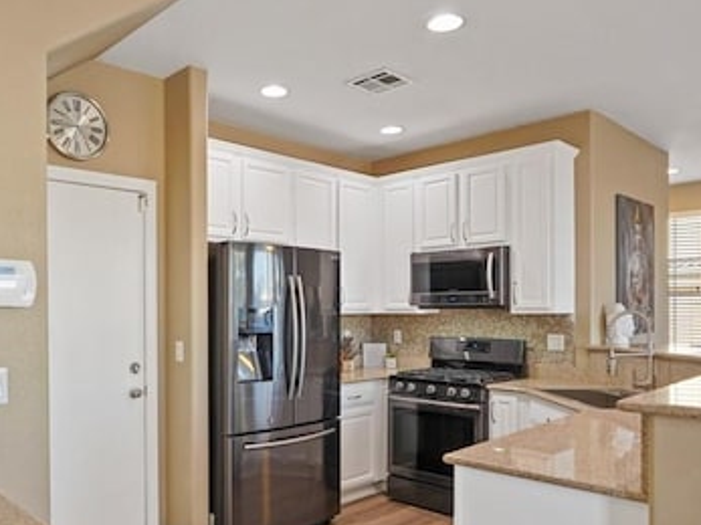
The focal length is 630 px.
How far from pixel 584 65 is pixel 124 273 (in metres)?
2.72

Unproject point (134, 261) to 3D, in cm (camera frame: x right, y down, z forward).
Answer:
(-120, 0, 335)

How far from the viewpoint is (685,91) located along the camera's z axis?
4.08 m

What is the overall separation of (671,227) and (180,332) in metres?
5.79

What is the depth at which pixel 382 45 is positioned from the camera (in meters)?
3.19

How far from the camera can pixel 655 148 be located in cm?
544

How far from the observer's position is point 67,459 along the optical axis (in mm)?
3019

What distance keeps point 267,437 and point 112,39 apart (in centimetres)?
219

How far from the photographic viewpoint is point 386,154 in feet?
17.6

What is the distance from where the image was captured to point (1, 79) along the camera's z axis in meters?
1.87

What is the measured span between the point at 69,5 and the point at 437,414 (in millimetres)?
3268

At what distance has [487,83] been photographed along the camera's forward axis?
150 inches

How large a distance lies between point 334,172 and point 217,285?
5.46ft

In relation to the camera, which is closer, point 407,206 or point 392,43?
point 392,43

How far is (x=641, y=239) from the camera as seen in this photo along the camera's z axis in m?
5.13

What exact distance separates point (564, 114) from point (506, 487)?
10.3 feet

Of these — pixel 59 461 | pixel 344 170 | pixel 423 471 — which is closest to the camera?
pixel 59 461

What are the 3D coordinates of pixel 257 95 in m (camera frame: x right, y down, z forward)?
(-0.58, -1.01, 3.85)

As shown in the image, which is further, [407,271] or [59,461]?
[407,271]

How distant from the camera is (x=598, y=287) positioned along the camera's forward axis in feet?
14.7

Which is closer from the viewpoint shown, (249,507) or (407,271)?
(249,507)

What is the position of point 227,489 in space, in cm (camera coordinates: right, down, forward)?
(-68, 124, 330)

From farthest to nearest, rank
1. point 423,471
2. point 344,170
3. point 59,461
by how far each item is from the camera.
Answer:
1. point 344,170
2. point 423,471
3. point 59,461
